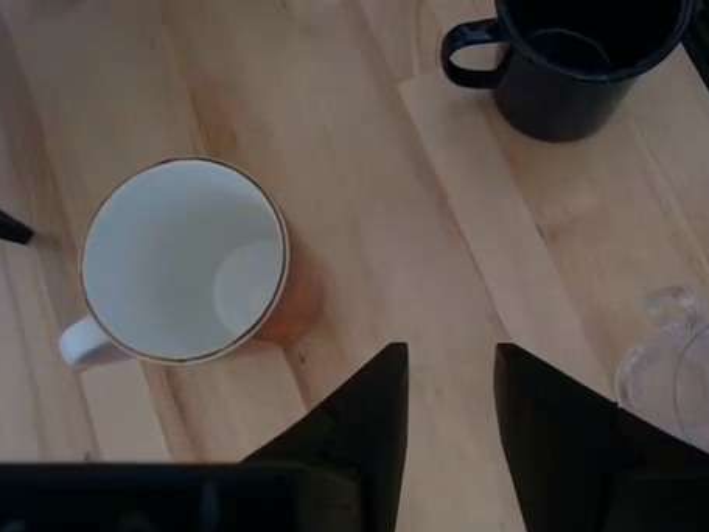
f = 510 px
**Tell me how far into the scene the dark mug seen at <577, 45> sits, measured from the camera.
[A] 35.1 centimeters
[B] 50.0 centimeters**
A

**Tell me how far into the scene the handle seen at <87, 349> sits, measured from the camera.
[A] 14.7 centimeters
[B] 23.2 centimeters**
B

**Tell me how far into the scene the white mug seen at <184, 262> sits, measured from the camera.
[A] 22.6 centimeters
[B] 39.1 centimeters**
A

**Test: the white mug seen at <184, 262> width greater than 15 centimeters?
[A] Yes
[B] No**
B

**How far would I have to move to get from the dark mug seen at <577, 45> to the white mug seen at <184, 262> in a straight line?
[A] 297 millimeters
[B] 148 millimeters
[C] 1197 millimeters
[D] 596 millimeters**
A

